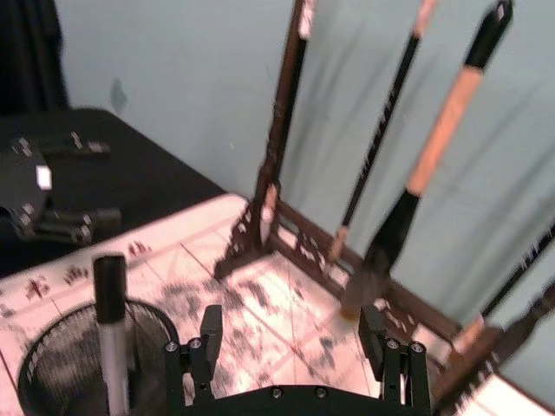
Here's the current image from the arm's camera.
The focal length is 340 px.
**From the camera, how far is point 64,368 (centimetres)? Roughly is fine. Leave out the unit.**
28

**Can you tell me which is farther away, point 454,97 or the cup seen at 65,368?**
cup seen at 65,368

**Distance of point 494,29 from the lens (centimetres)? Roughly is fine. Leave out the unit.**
18

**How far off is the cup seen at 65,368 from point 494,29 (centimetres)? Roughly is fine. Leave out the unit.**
38

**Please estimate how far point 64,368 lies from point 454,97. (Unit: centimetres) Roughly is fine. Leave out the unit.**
36

